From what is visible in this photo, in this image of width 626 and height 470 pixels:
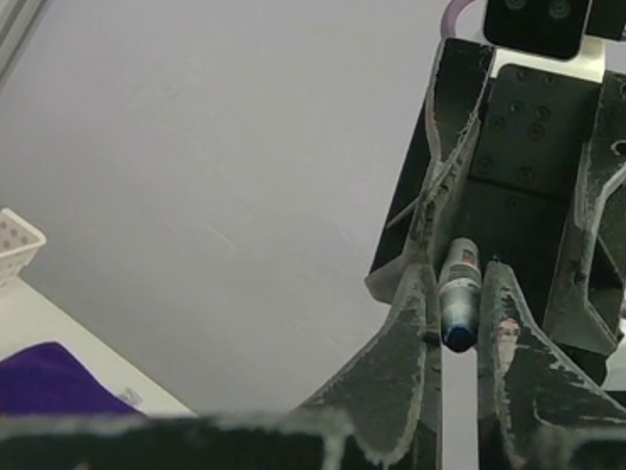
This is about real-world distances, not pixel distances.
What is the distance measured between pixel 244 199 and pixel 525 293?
2.338ft

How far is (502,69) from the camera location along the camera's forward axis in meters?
0.259

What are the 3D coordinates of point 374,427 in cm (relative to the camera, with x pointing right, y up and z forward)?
(0.6, -1.9, 7.3)

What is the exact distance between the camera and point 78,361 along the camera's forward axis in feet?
2.778

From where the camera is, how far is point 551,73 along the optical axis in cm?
25.6

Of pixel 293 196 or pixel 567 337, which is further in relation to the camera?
pixel 293 196

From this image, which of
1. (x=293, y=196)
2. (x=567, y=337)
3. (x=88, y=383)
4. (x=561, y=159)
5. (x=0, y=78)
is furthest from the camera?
(x=0, y=78)

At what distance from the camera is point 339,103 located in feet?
2.856

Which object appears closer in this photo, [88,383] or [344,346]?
[88,383]

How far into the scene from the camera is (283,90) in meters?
0.891

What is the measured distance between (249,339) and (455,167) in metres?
0.774

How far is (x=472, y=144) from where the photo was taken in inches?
8.71

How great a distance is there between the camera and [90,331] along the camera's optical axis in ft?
3.354

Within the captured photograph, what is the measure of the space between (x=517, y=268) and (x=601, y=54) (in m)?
0.104

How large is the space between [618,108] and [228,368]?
792mm

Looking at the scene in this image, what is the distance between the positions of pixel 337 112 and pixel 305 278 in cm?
20.7

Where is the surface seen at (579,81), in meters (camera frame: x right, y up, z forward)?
(0.098, 0.057, 0.254)

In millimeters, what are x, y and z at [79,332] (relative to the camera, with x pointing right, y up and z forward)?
(-262, -111, 926)

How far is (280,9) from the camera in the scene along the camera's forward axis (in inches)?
34.50

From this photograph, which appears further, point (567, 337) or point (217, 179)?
point (217, 179)

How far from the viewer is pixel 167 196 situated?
96.3cm

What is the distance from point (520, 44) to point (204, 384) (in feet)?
2.557

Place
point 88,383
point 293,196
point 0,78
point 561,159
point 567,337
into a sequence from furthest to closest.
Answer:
point 0,78 → point 293,196 → point 88,383 → point 561,159 → point 567,337
